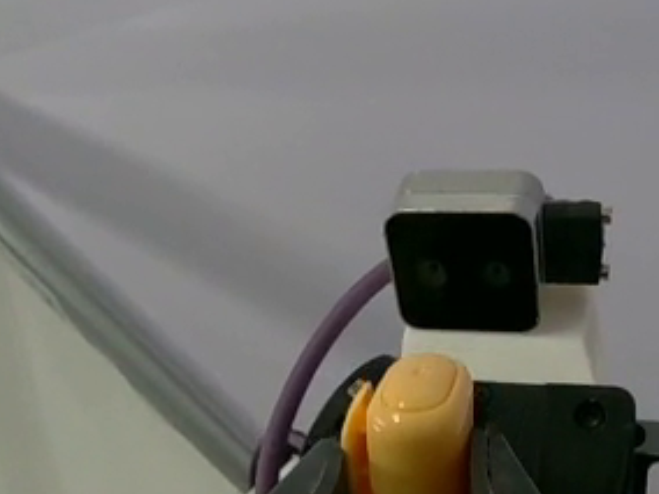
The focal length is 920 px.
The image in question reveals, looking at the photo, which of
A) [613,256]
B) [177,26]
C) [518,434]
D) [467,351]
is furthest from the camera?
[177,26]

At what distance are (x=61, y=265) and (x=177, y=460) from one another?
22.2 cm

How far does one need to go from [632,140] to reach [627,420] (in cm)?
45.5

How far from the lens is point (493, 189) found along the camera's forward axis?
0.250 m

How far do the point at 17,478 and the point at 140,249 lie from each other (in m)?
0.359

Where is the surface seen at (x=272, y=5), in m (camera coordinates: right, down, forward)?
(-0.040, -0.179, 0.716)

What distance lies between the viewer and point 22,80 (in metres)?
0.838

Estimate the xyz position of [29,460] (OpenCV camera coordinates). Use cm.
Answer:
(-32.2, 23.2, 101.6)

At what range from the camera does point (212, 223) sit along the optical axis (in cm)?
80.6

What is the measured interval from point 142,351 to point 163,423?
8.4cm

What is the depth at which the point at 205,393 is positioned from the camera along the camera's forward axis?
0.877 metres

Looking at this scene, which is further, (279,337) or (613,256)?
(279,337)

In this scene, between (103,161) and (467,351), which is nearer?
(467,351)

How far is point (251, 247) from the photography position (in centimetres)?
79.6

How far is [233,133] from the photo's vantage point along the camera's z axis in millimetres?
766

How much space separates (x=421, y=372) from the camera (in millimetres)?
142

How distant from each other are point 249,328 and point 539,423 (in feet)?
2.021

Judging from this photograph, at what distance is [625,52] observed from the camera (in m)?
0.618

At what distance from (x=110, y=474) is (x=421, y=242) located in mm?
809

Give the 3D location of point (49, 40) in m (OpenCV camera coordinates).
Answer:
(-0.228, -0.169, 0.811)

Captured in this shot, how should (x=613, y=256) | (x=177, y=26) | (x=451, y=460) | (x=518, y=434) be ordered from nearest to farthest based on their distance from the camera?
(x=451, y=460)
(x=518, y=434)
(x=613, y=256)
(x=177, y=26)

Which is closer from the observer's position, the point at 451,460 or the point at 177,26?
the point at 451,460

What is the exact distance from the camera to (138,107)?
2.616ft
